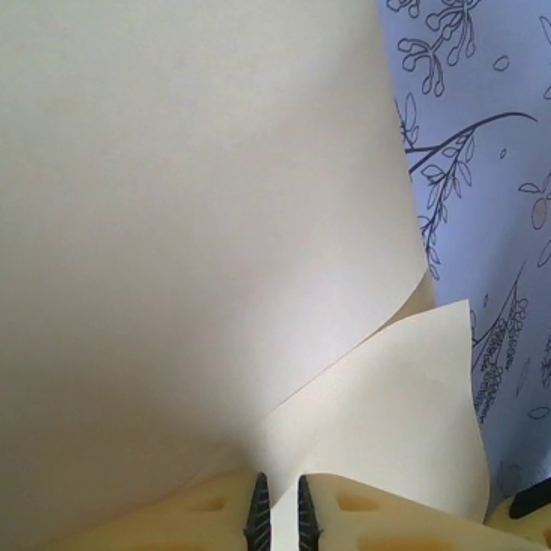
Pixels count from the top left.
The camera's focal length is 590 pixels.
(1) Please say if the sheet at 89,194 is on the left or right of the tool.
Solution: left
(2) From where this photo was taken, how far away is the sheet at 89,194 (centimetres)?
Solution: about 7.1 centimetres
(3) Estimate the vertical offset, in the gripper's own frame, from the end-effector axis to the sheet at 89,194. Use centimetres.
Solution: up 5.1 centimetres
